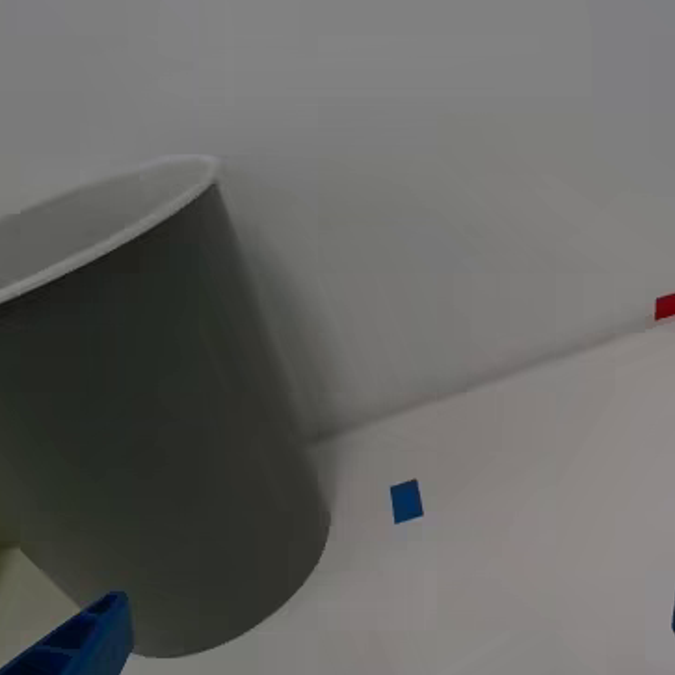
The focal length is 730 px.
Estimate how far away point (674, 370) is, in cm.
49.8
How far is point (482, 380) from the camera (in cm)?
56.0
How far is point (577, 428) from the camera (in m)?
0.48
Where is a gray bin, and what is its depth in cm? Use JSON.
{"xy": [127, 432], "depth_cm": 33.0}
